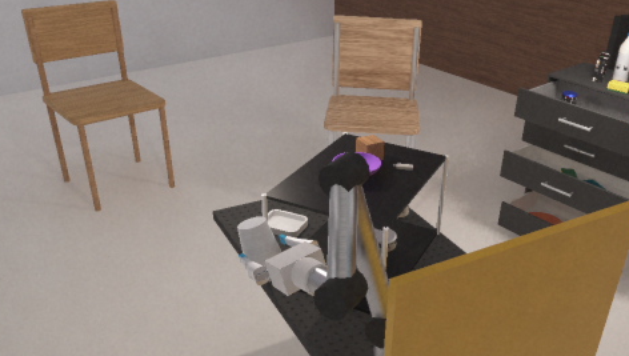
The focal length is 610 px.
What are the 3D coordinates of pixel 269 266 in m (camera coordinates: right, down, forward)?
(-0.078, 0.158, 1.089)

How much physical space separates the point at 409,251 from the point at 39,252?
178.7cm

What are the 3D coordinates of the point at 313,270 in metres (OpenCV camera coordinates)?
(0.000, 0.156, 1.022)

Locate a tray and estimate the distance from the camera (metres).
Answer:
(287, 223), 1.716 metres

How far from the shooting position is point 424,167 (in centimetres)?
150.4

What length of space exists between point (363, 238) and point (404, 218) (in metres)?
0.721

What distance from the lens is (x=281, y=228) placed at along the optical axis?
1.691 meters

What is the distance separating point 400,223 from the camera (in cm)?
170.5

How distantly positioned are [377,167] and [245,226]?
37.3 cm

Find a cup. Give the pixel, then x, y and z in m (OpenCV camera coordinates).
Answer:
(257, 240), at (-0.110, 0.125, 1.209)

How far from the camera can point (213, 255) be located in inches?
104.27

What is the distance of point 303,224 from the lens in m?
1.680

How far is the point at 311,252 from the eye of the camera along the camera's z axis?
1.082 meters

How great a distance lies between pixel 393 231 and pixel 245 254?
0.517 metres

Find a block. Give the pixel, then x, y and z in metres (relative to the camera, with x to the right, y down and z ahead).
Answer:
(371, 146), at (0.142, -0.078, 1.502)

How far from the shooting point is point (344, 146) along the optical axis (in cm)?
161.6

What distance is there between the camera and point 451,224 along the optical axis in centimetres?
286.8
